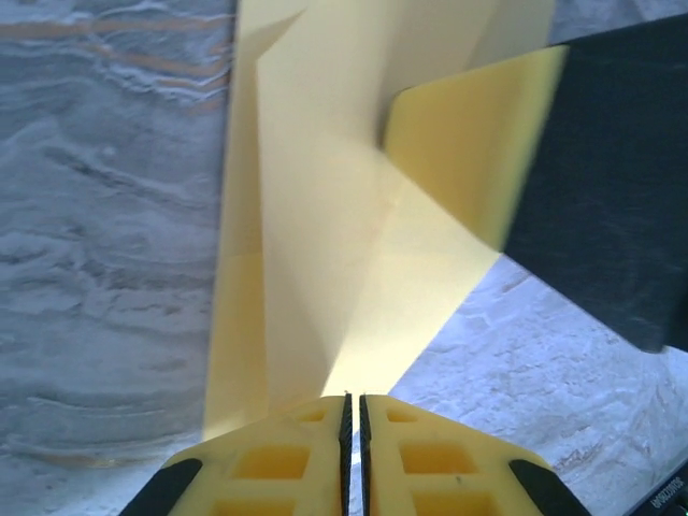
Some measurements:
Which is nearer to us in this shot, the spot at pixel <189, 215> or the spot at pixel <662, 447>?
(A) the spot at pixel <189, 215>
(B) the spot at pixel <662, 447>

A

How far away from the viewer does the spot at pixel <476, 390> sit?
(A) 0.08 m
(B) 0.15 m
(C) 0.04 m
(D) 0.02 m

B

Say the depth of the spot at pixel <449, 73>.
(A) 0.53 m
(B) 1.16 m
(C) 0.24 m
(D) 0.11 m

D

How far does the camera sit from the spot at pixel <206, 284>?
(A) 0.09 m
(B) 0.17 m

A

Check if the spot at pixel <227, 225> is closer to camera than the spot at pixel <206, 462>.
(A) No
(B) Yes

A

If you measured straight from the spot at pixel <662, 447> to the spot at pixel <476, 390> with a ruler, what would you get?
(A) 0.24 m
(B) 0.48 m

A

